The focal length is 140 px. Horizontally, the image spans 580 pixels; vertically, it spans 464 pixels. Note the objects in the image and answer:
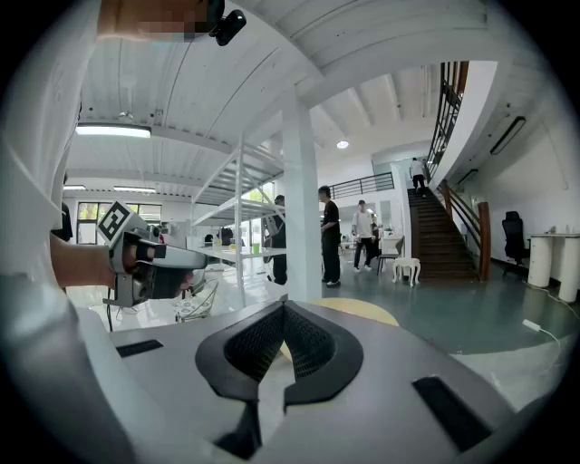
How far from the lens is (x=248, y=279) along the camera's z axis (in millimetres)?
1654

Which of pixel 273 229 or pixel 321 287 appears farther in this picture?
pixel 273 229

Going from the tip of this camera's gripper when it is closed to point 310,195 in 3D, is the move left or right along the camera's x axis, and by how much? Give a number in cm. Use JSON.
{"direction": "right", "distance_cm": 19.5}

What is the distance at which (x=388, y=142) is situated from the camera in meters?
4.65

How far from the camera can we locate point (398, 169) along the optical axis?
207.0 cm

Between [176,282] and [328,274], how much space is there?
239.2 cm

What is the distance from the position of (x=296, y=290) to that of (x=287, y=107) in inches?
74.93

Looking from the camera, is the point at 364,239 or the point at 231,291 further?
the point at 364,239

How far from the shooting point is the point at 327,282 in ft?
7.85

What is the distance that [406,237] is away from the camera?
2016 mm

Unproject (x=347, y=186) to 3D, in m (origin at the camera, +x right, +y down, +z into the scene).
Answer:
(2.863, -2.217, 6.201)

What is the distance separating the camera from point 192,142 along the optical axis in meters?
1.66

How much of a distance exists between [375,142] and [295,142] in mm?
6418

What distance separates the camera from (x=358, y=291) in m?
1.96

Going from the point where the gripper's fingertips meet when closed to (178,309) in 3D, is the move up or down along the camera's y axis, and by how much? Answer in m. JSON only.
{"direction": "down", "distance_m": 0.705}

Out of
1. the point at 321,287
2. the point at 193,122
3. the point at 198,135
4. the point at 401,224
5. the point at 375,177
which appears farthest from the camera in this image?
the point at 375,177

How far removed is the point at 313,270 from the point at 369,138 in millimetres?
7143

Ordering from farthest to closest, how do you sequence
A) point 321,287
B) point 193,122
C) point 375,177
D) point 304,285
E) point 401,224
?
point 375,177 → point 401,224 → point 193,122 → point 321,287 → point 304,285

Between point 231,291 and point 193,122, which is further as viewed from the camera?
point 193,122

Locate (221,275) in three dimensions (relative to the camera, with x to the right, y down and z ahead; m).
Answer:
(-0.931, 0.615, 1.735)

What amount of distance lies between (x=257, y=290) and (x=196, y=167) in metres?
3.17

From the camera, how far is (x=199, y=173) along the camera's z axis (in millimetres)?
3033

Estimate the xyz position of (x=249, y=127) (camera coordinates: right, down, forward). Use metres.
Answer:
(-0.597, -1.591, 1.748)

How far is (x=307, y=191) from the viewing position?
114.5 centimetres

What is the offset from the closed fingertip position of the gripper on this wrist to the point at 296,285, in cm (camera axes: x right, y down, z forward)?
(7.6, 42.0, 103.3)

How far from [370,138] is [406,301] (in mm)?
6882

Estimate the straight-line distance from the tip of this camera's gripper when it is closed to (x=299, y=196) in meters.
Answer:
1.08
